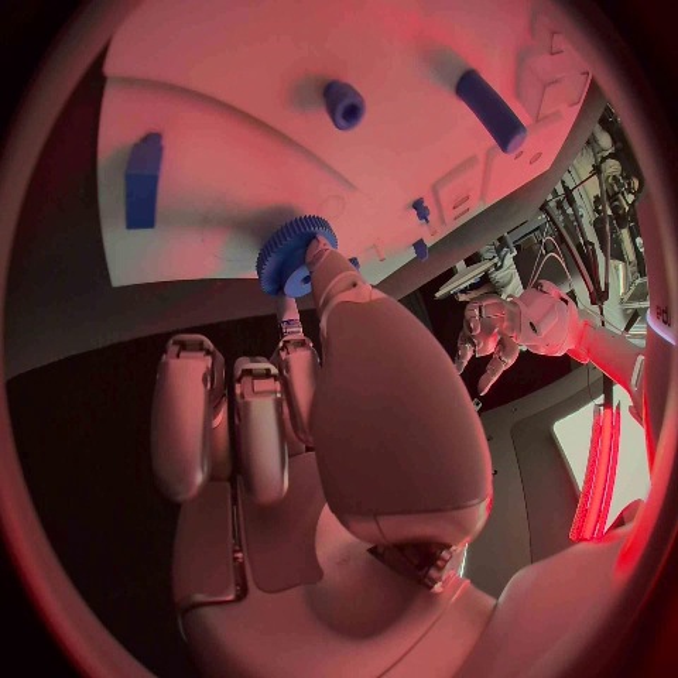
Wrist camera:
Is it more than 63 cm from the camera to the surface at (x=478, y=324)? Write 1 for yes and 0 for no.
0
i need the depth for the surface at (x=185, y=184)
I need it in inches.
The surface at (x=185, y=184) sits about 2.5 in away.
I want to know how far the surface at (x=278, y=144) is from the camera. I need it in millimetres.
The surface at (x=278, y=144) sits about 72 mm away.
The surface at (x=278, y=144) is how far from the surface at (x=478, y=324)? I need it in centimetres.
Around 33.0 cm.
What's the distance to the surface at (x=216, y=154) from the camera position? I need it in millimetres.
It's about 61 mm away.
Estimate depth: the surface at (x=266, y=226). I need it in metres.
0.121 m.
